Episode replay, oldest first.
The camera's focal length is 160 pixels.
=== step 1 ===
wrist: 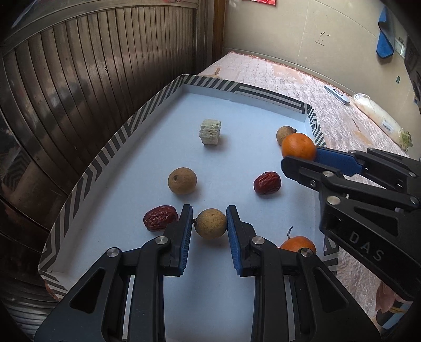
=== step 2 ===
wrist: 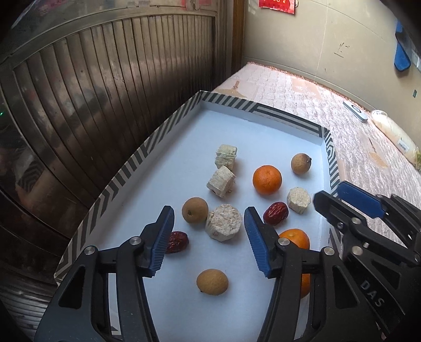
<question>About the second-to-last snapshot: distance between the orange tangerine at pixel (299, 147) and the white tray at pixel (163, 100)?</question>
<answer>18.5 centimetres</answer>
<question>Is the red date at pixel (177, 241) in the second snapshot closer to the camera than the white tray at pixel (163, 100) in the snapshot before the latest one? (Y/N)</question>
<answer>Y</answer>
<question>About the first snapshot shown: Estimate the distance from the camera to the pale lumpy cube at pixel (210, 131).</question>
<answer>16.5 centimetres</answer>
